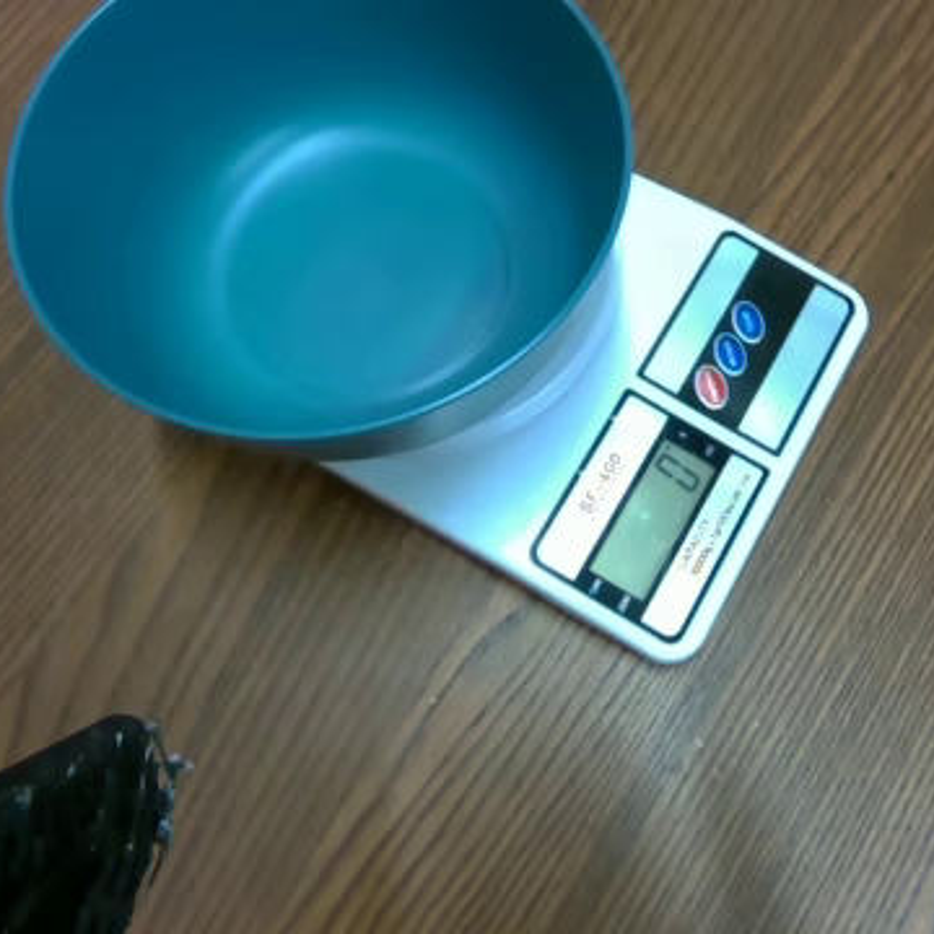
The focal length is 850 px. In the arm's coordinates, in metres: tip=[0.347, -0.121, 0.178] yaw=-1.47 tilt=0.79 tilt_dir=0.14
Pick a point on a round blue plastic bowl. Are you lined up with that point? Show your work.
Round blue plastic bowl: pixel (323, 172)
Spot straight below the gripper: (588, 766)
Gap right in the picture: about -0.092 m
Gap up in the picture: about 0.193 m
Picture right, in the arm's axes = (cos(yaw), sin(yaw)) = (cos(-1.47), sin(-1.47)) = (0.101, -0.995)
Picture up, in the arm's axes = (-sin(yaw), cos(yaw)) = (0.995, 0.101)
Move = gap right * picture right + gap up * picture up = -0.092 * (0.101, -0.995) + 0.193 * (0.995, 0.101) = (0.183, 0.111) m
Goal = tip + move = (0.347, -0.121) + (0.183, 0.111) = (0.530, -0.010) m
Distance to move = sqrt(0.183^2 + 0.111^2) = 0.214 m
Lined up (within 0.02 m)? 0.214 >= 0.02, so no
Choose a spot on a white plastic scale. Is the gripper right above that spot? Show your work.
White plastic scale: pixel (605, 491)
Spot straight below the gripper: (588, 766)
Gap right in the picture: about 0.006 m
Gap up in the picture: about 0.085 m
Picture right, in the arm's axes = (cos(yaw), sin(yaw)) = (cos(-1.47), sin(-1.47)) = (0.101, -0.995)
Picture up, in the arm's axes = (-sin(yaw), cos(yaw)) = (0.995, 0.101)
Move = gap right * picture right + gap up * picture up = 0.006 * (0.101, -0.995) + 0.085 * (0.995, 0.101) = (0.085, 0.003) m
Goal = tip + move = (0.347, -0.121) + (0.085, 0.003) = (0.432, -0.118) m
Distance to move = sqrt(0.085^2 + 0.003^2) = 0.085 m
Lined up (within 0.02 m)? 0.085 >= 0.02, so no
